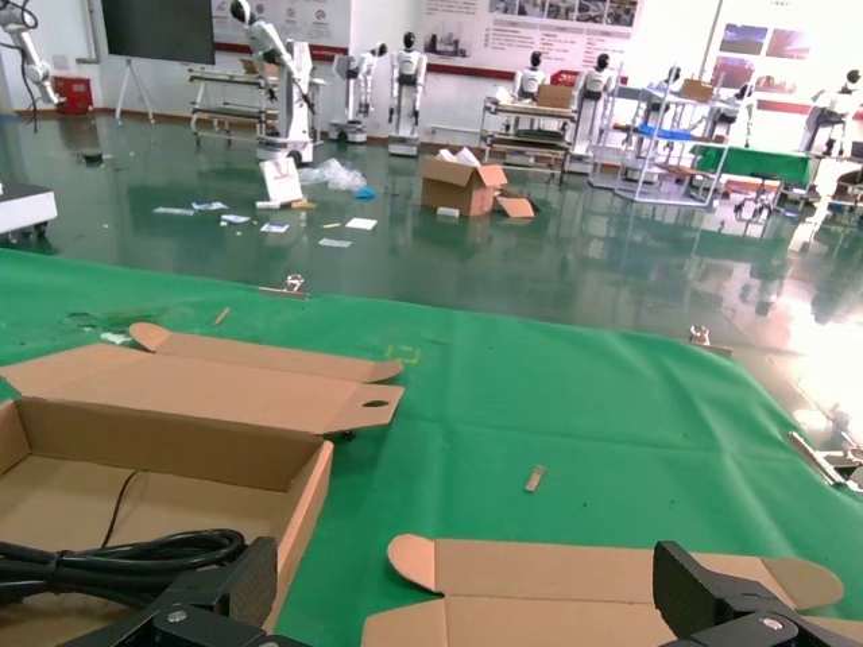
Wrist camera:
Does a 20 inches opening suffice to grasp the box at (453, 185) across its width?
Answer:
Yes
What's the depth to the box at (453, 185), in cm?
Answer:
414.6
